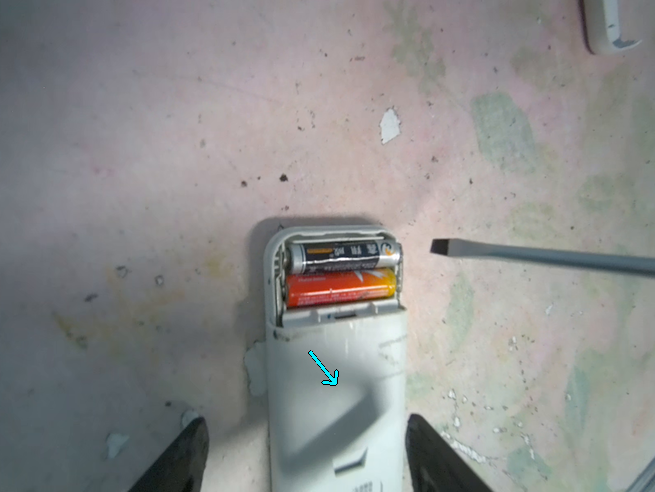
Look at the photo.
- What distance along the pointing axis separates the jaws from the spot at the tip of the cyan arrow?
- 7 millimetres forward.
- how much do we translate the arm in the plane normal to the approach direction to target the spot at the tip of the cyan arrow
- 11 millimetres to the right and 12 millimetres up, then it's aligned.
